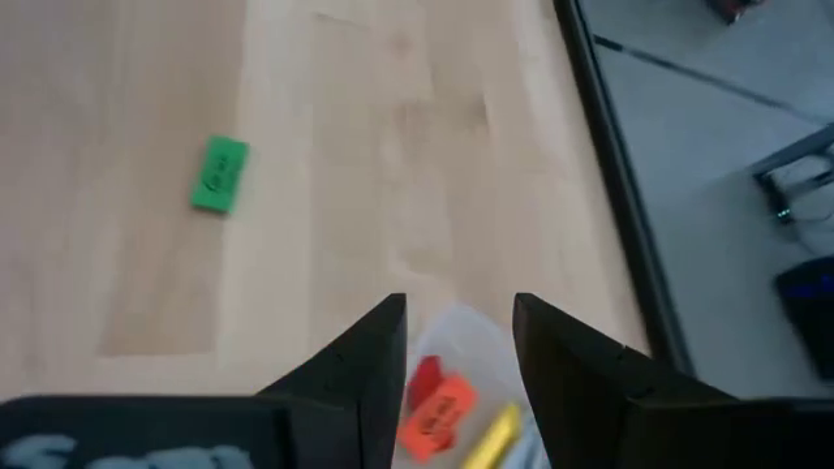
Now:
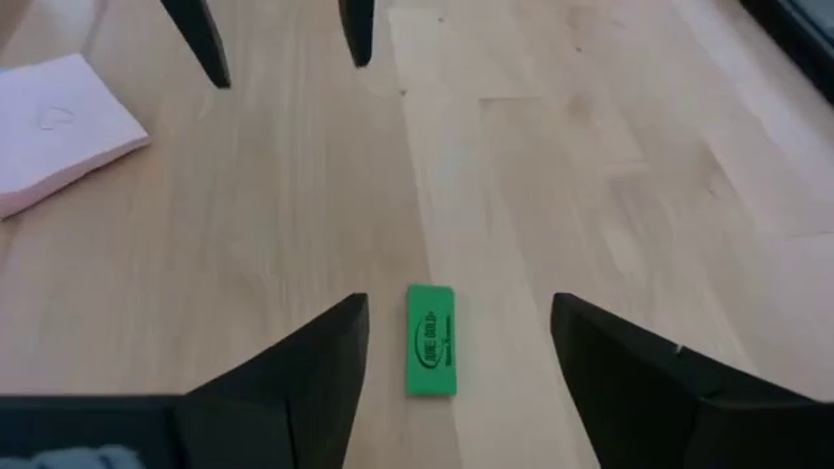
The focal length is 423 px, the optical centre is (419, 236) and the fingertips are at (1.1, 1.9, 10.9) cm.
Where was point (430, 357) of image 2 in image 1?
[215, 183]
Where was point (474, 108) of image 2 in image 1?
[311, 20]
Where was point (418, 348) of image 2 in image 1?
[207, 177]
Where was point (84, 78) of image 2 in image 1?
out of view
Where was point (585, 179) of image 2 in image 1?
[384, 97]
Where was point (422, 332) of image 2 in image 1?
[214, 167]
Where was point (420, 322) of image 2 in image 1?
[214, 160]
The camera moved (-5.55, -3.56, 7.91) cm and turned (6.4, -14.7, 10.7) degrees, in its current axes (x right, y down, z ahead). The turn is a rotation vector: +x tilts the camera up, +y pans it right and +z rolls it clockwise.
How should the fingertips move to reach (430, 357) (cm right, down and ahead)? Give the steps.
Match in image 1: (215, 183)
Lens distortion: small
Corrected for the turn = (215, 183) rotated by (-6.4, 14.7, -10.7) degrees = (335, 259)
Parallax in y = 259 − 357 = -98 px
Pixels from centre = 259 − 236 = 23 px
Depth = (focal length × move down − pixels from centre × move ahead) / parallax = (423 × (-3.56) − 23 × 7.91) / (-98) = (-1505.88 − 181.93) / (-98) = -1687.81 / (-98) = 17.2 cm
Right of the camera = (x − centre x) × depth / focal length = (430 − 419) × 17.2 / 423 = 0.4 cm
Down from the camera = (y − centre y) × depth / focal length = (357 − 236) × 17.2 / 423 = 4.9 cm
From the fingertips = (right, down, depth) − fingertips = (0.4, 4.9, 17.2) − (1.1, 1.9, 10.9) = (-0.7, 3.0, 6.3) cm
Between the fingers? no
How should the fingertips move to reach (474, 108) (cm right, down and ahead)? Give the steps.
Match in image 1: (311, 20)
Lens distortion: small
Corrected for the turn = (311, 20) rotated by (-6.4, 14.7, -10.7) degrees = (393, 95)
Parallax in x = 393 − 474 = -81 px
Pixels from centre = 393 − 419 = -26 px
Depth = (focal length × move right − pixels from centre × move ahead) / parallax = (423 × (-5.55) − (-26) × 7.91) / (-81) = (-2347.65 − (-205.66)) / (-81) = -2141.99 / (-81) = 26.4 cm
Right of the camera = (x − centre x) × depth / focal length = (474 − 419) × 26.4 / 423 = 3.4 cm
Down from the camera = (y − centre y) × depth / focal length = (108 − 236) × 26.4 / 423 = -8.0 cm
From the fingertips = (right, down, depth) − fingertips = (3.4, -8.0, 26.4) − (1.1, 1.9, 10.9) = (2.3, -9.9, 15.5) cm
Between the fingers? no
